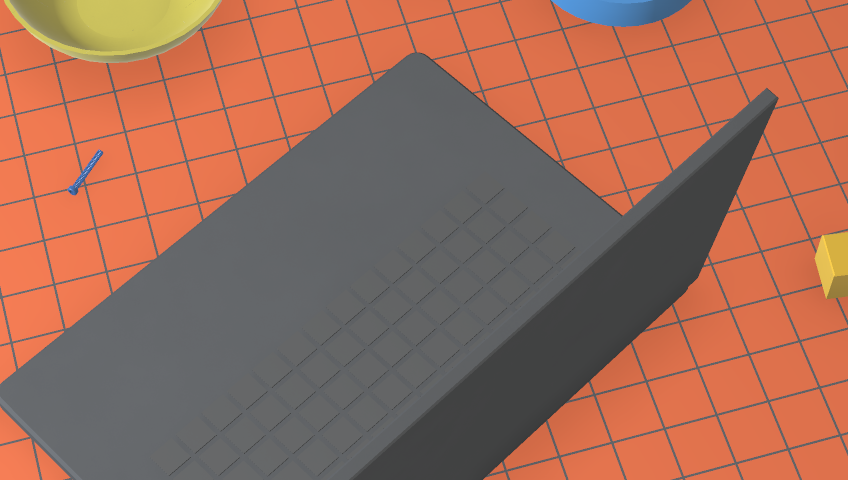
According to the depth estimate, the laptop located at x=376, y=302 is 4 feet from the camera.
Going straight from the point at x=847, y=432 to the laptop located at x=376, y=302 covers 1 foot.
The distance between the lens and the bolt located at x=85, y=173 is 4 feet.
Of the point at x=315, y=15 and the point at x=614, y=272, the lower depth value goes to the point at x=614, y=272.
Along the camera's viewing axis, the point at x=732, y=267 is 4 feet out.
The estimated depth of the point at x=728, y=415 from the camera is 4 feet.
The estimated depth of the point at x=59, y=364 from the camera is 4 feet.
